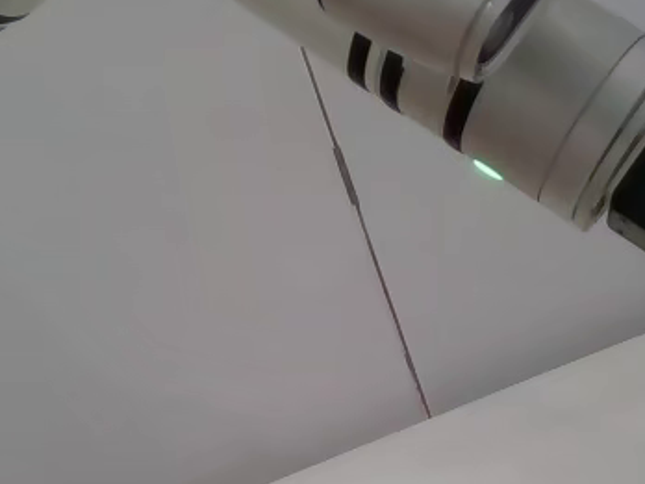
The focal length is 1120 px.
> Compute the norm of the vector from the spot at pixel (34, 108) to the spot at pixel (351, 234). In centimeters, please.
Around 23.1 cm.
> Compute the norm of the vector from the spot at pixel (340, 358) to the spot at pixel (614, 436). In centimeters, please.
Around 22.8 cm.
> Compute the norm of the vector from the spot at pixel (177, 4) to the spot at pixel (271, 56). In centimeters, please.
Around 7.2 cm.
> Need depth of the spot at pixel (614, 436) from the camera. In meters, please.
Roughly 0.652 m from the viewpoint.
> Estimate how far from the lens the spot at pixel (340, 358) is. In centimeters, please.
81.5 cm.
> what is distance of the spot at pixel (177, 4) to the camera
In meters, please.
Estimated at 0.761 m.
